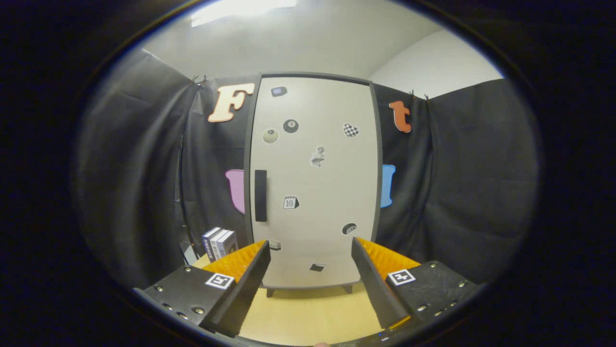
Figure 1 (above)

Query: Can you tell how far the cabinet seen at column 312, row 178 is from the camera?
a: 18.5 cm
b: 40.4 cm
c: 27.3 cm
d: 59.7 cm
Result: b: 40.4 cm
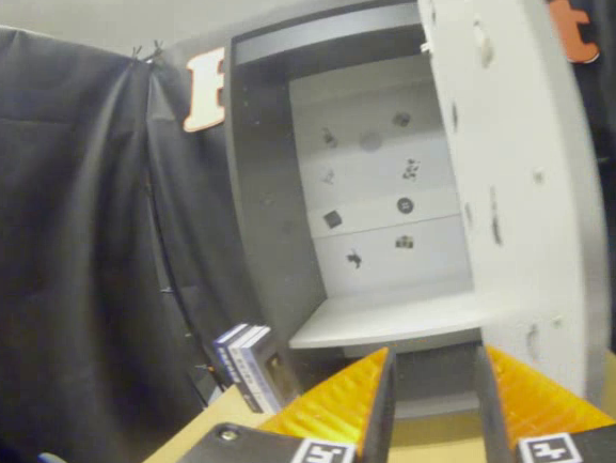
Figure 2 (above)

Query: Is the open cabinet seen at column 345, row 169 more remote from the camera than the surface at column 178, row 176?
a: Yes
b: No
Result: b: No
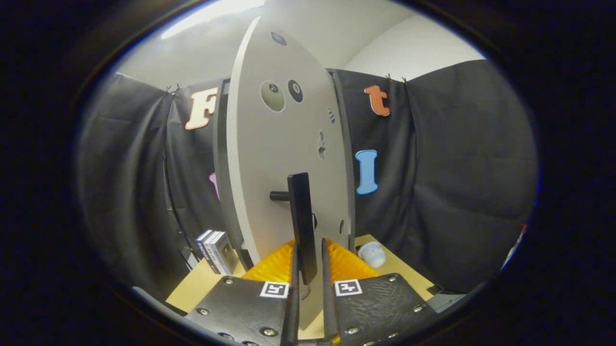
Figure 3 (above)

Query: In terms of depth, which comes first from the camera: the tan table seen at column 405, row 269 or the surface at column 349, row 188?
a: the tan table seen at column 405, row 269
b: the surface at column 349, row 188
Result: b: the surface at column 349, row 188
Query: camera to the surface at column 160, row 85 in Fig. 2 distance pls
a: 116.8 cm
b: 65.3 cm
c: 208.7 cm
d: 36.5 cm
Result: a: 116.8 cm
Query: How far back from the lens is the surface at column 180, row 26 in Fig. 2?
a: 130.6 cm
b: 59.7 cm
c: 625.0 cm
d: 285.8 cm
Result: a: 130.6 cm
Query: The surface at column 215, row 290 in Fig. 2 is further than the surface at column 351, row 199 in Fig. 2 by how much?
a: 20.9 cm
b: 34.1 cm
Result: b: 34.1 cm
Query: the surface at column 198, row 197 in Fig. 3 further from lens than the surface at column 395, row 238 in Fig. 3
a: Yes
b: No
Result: b: No
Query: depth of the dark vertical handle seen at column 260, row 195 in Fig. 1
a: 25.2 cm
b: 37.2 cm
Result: b: 37.2 cm
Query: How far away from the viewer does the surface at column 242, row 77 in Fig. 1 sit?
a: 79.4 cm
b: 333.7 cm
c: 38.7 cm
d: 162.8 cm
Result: a: 79.4 cm
